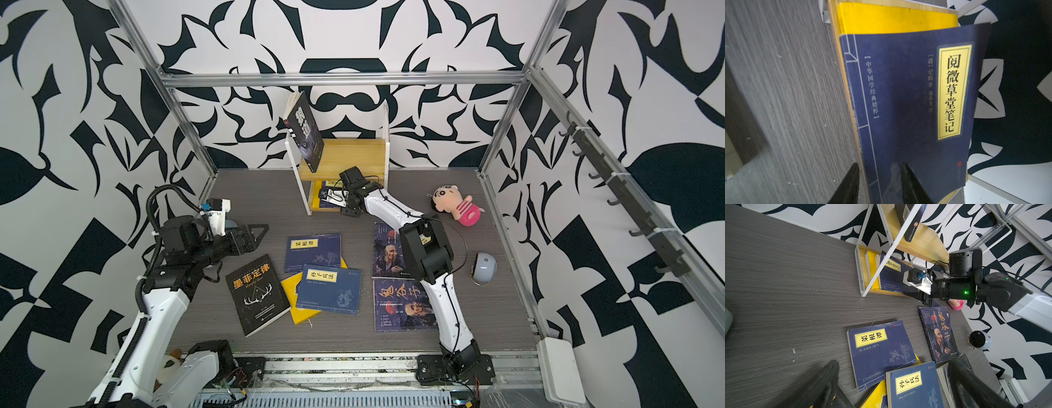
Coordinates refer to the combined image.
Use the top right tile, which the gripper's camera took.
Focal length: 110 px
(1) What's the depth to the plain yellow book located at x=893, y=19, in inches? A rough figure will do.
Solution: around 4 inches
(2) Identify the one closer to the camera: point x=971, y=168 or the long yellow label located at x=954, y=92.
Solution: the long yellow label located at x=954, y=92
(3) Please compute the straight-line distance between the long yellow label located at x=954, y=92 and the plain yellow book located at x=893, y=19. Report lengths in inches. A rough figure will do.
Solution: around 4 inches
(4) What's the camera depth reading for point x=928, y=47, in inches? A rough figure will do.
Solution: around 4 inches
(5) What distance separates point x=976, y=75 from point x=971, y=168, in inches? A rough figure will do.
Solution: around 12 inches
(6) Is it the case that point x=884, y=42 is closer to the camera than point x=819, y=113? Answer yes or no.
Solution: yes
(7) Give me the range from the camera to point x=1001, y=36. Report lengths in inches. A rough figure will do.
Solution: around 8 inches
